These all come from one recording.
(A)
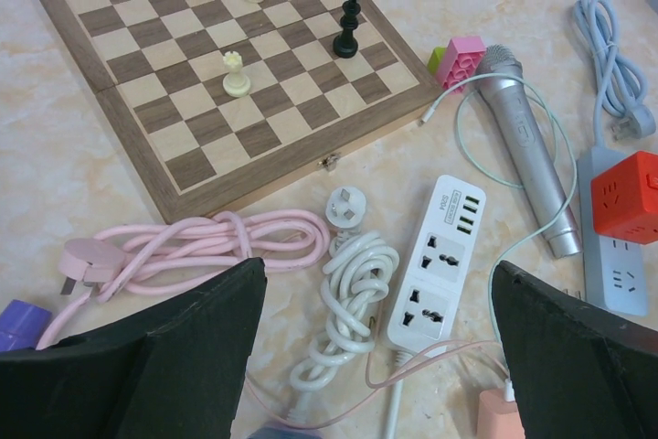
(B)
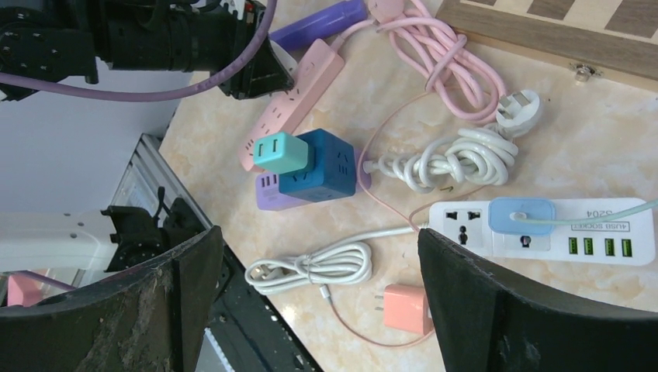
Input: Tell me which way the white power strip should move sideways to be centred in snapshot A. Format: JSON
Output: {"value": "left"}
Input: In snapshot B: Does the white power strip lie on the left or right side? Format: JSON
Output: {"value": "right"}
